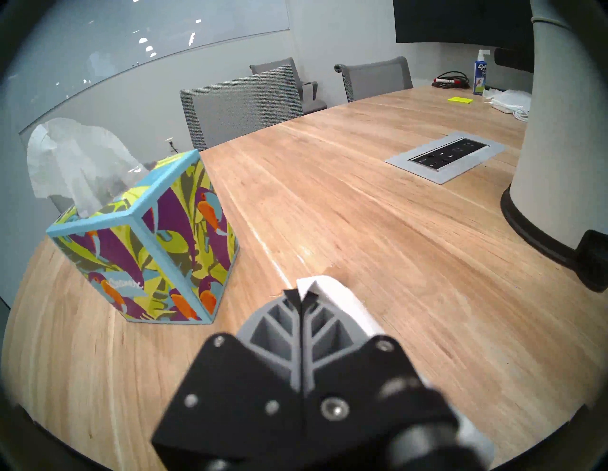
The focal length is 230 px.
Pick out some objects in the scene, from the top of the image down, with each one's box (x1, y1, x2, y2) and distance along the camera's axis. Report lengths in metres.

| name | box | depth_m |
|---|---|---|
| blue spray bottle | [473, 49, 490, 95] | 0.728 |
| gray mesh chair | [334, 56, 413, 102] | 0.917 |
| gray mesh chair | [250, 57, 327, 115] | 2.022 |
| gray mesh chair | [180, 66, 303, 151] | 0.848 |
| black coiled cable | [432, 71, 469, 89] | 0.920 |
| colorful tissue box | [47, 150, 238, 324] | 0.160 |

